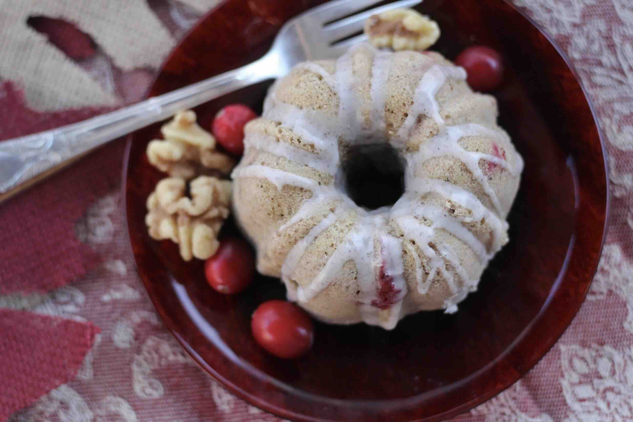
the red cranberry @ 282,329, width
[millimeters]
Answer:
17 millimeters
the mini bundt cake, width
[millimeters]
Answer:
83 millimeters
the cluster of walnut halves @ 202,190, width
[millimeters]
Answer:
25 millimeters
Camera distance of the mini bundt cake? [millimeters]
Answer:
239 millimeters
Estimate the physical length of the cluster of walnut halves @ 202,190 from the picture. [millimeters]
Answer:
47 millimeters
